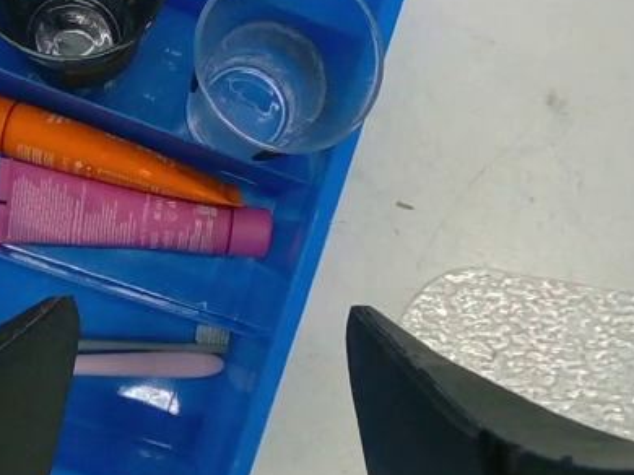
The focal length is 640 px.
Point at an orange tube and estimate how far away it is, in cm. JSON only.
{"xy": [4, 126], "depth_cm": 31.9}
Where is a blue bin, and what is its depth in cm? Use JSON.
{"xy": [160, 451], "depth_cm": 35.9}
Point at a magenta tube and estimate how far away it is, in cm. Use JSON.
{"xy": [41, 204], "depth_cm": 33.8}
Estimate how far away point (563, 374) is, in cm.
42.0
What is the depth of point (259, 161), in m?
0.330
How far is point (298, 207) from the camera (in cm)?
32.8
